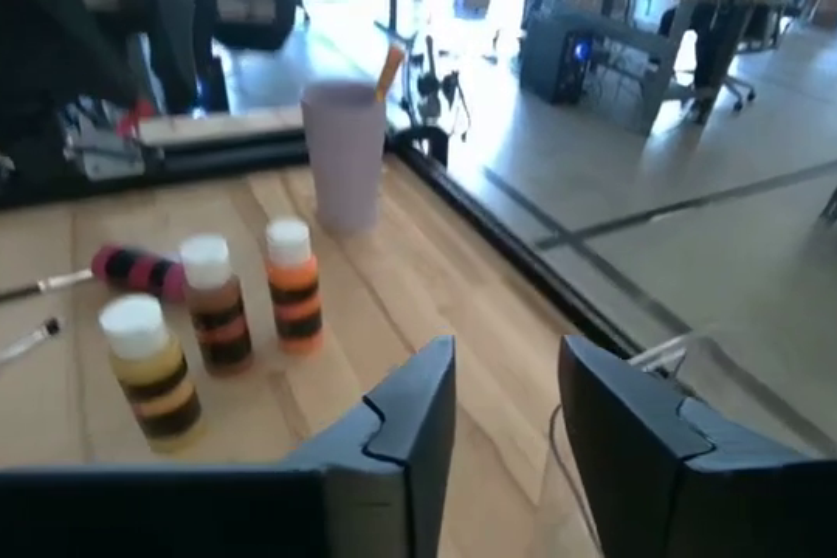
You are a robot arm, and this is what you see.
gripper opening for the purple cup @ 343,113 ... 6.7 cm.
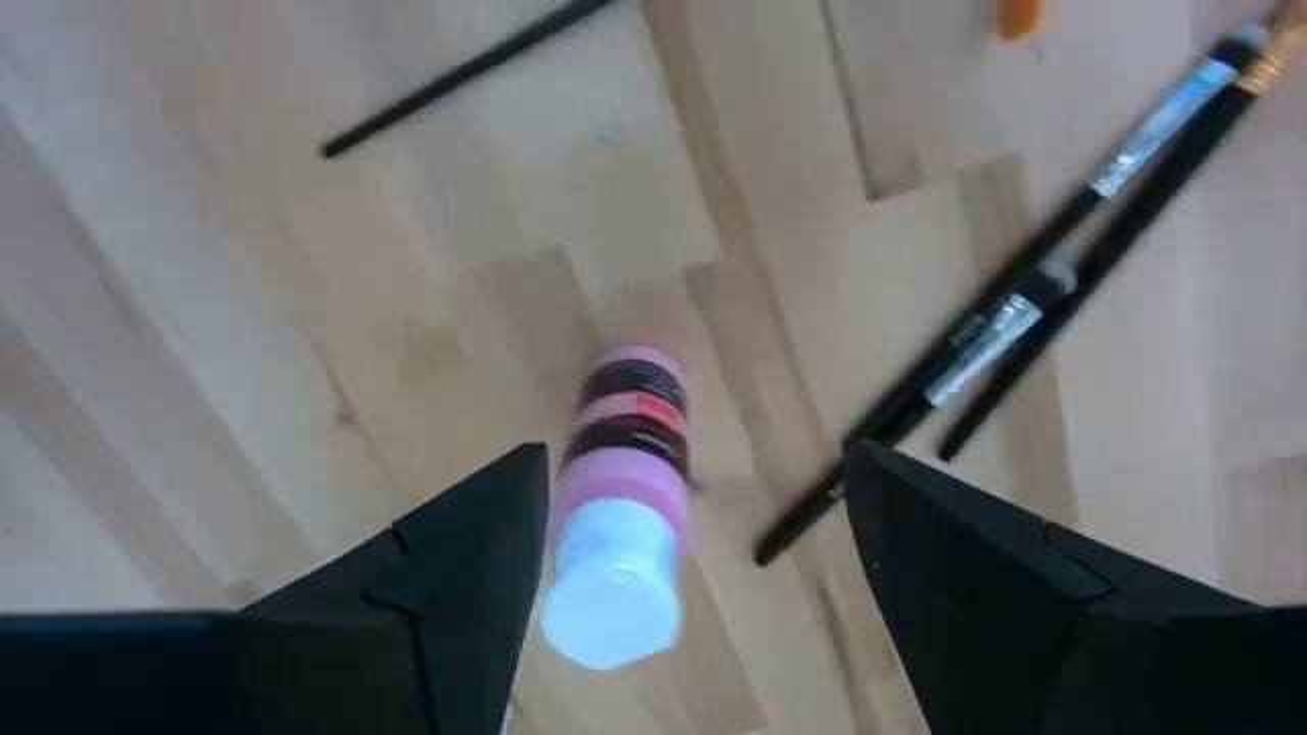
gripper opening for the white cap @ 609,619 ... 2.3 cm.
